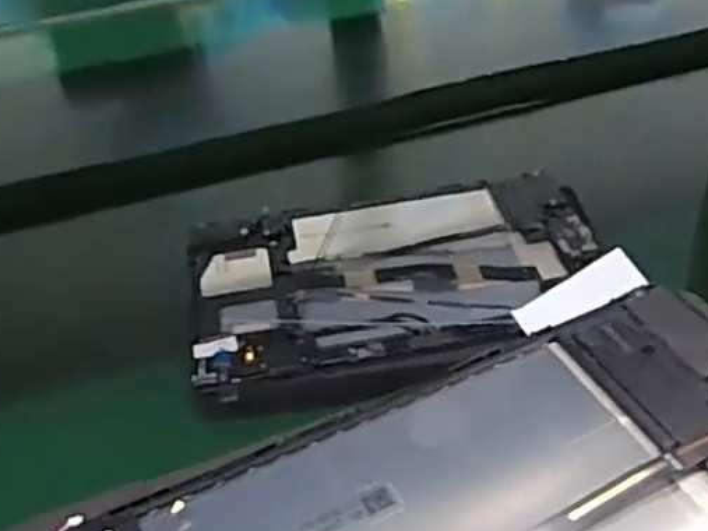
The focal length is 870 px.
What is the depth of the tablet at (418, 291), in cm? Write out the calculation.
Opposite edges: (191, 315), (601, 252)
Physical size ≈ 24.3 cm
Size in the image = √((601 - 191)² + (315 - 252)²) = 415 px
Distance from the camera = focal length × physical size / size in the image = 870 × 24.3 / 415 = 50.9 cm
